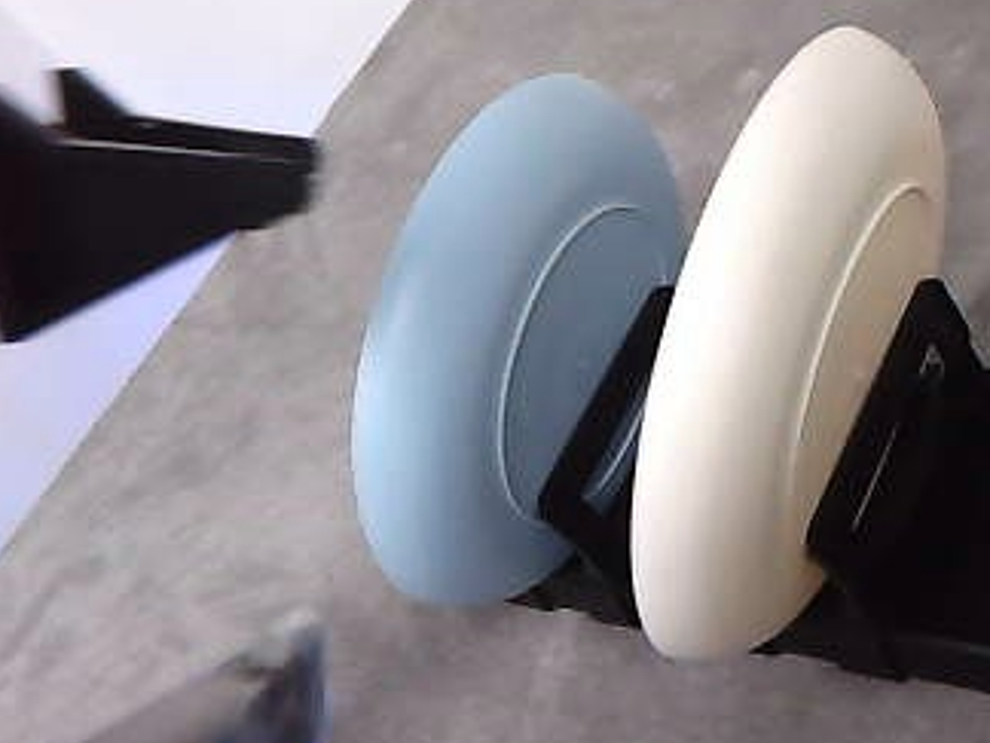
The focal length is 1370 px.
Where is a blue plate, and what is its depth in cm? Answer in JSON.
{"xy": [542, 227], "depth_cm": 45.2}
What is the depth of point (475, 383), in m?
0.442
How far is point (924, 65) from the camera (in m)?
0.661
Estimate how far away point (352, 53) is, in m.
1.229
